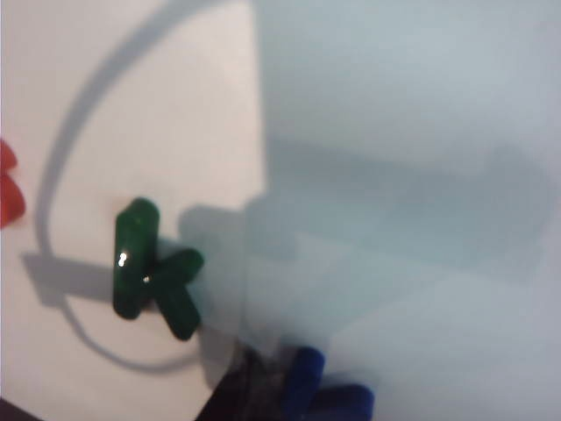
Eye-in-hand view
the spot at pixel column 380, row 196 depth from viewpoint - 0.071 meters
point-to-point distance the spot at pixel column 534, row 337–the spot at pixel column 397, row 159 - 0.046 meters
distance camera to the spot at pixel column 209, row 360 - 0.107 meters
the spot at pixel column 534, row 337 observed depth - 0.078 meters
the spot at pixel column 192, row 82 camera range - 0.069 meters
